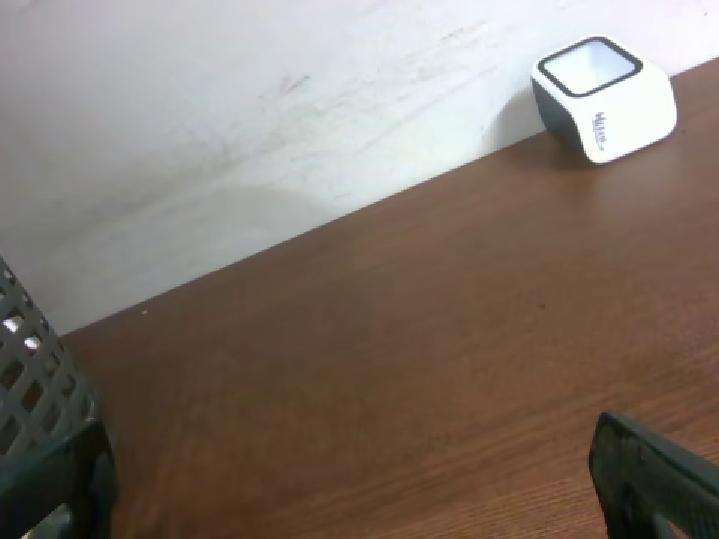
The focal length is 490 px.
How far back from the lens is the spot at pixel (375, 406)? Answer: Around 13.5 inches.
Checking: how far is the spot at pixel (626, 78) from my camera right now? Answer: 17.9 inches from the camera.
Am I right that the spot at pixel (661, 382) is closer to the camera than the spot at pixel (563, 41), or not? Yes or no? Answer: Yes.
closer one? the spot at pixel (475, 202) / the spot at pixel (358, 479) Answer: That's the spot at pixel (358, 479).
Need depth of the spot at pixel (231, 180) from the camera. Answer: It's roughly 24.2 inches from the lens.
